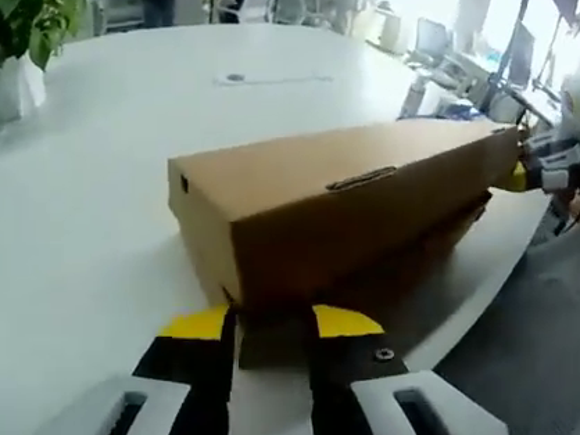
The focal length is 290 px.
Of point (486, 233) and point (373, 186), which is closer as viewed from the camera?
point (373, 186)

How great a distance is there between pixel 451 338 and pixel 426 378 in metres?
0.236

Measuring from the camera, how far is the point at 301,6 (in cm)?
249.5

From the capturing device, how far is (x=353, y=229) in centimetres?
11.7

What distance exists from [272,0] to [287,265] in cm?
312.7

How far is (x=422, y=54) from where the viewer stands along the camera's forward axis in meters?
2.250

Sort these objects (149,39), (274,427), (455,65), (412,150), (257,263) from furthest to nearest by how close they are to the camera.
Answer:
(455,65), (149,39), (274,427), (412,150), (257,263)

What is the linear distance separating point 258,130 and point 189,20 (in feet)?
9.546

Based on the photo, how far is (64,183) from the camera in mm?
289

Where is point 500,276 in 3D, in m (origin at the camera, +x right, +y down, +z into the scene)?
(0.275, 0.087, 0.308)

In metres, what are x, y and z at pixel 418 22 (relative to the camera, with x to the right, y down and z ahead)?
(1.306, -1.842, 2.201)

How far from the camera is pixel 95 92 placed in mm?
450

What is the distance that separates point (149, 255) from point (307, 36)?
1.048 metres

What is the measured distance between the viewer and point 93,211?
0.274m

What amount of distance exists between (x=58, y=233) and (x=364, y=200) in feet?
1.001

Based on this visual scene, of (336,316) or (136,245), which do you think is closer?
(336,316)

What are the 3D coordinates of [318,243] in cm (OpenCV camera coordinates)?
(1.1, 1.0, 11.1)

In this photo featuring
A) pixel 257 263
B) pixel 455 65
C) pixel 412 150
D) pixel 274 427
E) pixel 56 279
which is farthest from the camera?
pixel 455 65

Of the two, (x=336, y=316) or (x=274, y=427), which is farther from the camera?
(x=274, y=427)

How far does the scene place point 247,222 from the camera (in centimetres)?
9.6

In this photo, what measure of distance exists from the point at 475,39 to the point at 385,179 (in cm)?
432.8

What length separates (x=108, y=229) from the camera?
264 mm

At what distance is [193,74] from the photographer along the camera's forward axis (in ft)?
1.836
